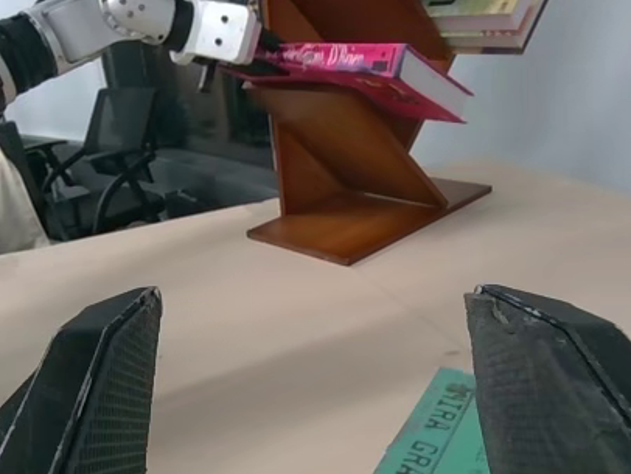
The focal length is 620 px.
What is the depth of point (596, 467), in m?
0.063
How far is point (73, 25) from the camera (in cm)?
50.6
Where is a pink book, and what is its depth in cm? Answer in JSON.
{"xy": [386, 72], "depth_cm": 53.6}
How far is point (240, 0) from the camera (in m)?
0.560
